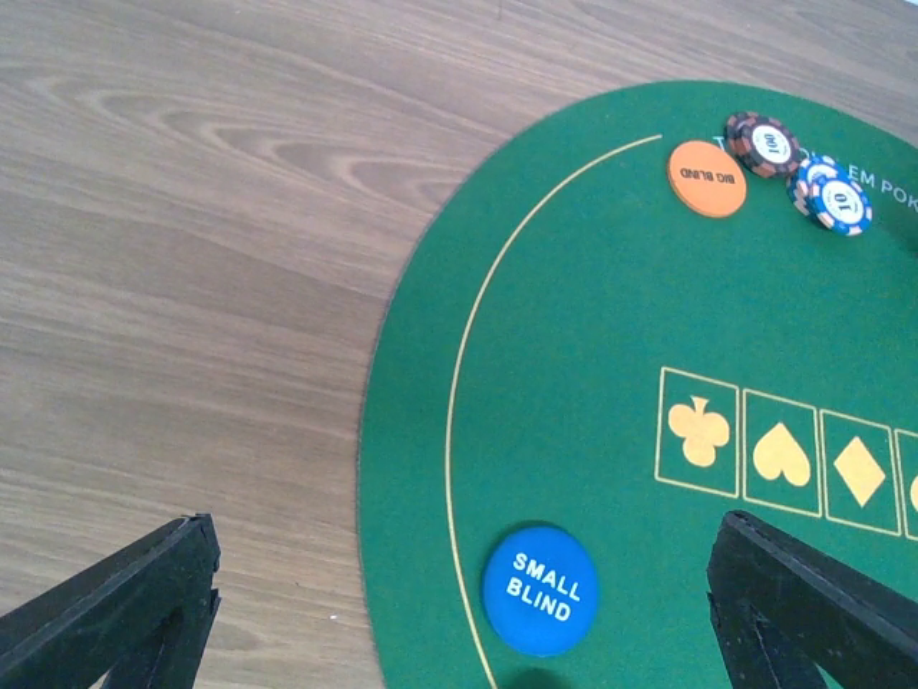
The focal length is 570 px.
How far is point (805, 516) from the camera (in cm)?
26.5
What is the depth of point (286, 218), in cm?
25.8
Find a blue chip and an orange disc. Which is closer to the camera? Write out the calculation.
Blue chip: pixel (540, 587), depth ≈ 22.4 cm
Orange disc: pixel (706, 175), depth ≈ 31.7 cm
Comparison: 22.4 < 31.7
Closer to the camera: blue chip
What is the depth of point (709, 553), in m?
0.25
